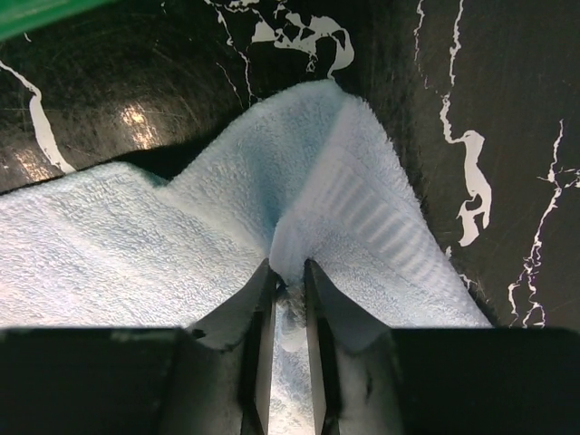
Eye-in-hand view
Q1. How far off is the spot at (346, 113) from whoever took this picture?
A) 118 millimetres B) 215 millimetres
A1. A) 118 millimetres

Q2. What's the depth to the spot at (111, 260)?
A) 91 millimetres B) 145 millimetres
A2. B) 145 millimetres

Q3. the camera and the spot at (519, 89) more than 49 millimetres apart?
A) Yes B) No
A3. A) Yes

